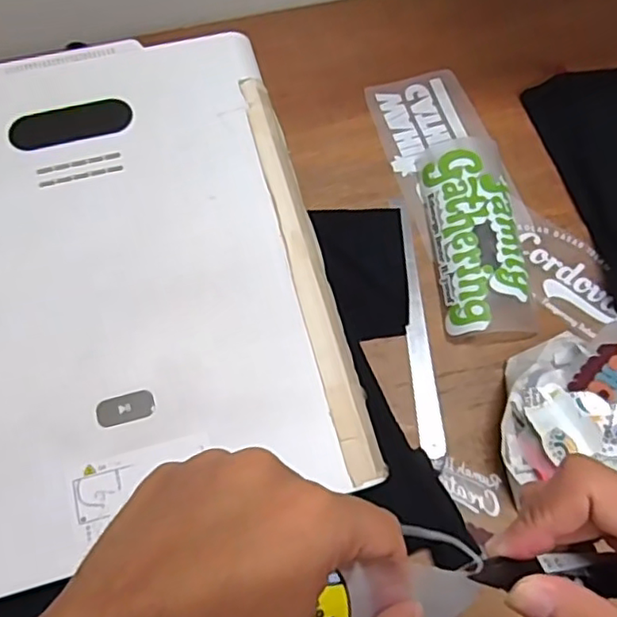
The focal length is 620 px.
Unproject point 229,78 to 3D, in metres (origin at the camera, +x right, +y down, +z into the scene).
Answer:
(-0.083, -0.243, 0.654)

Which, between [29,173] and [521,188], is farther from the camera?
[521,188]

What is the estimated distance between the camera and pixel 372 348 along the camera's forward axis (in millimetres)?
747

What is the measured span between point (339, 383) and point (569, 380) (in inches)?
12.47

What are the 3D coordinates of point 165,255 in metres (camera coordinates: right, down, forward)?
(-0.137, -0.050, 0.592)

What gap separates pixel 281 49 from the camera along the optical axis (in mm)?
886

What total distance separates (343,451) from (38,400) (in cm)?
26.7

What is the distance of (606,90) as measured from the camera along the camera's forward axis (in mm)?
826

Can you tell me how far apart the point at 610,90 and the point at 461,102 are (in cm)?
19.2

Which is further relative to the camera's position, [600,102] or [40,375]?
[600,102]

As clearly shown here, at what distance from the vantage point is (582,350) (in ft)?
2.32

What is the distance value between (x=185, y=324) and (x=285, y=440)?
14.0cm

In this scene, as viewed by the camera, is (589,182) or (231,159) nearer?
(231,159)

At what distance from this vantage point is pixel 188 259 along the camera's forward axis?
58.9 cm

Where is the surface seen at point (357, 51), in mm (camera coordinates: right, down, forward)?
(71, -376, 904)

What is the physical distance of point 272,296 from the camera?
0.58 metres

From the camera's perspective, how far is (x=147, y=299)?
1.883 feet

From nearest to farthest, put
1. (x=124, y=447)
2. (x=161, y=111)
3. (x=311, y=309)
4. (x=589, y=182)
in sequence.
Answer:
(x=124, y=447), (x=311, y=309), (x=161, y=111), (x=589, y=182)

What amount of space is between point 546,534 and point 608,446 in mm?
537

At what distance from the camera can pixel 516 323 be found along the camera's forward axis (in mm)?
739

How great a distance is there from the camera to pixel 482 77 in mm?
898

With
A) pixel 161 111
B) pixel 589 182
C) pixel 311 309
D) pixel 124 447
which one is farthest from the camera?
pixel 589 182

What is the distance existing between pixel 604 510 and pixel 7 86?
67.2cm
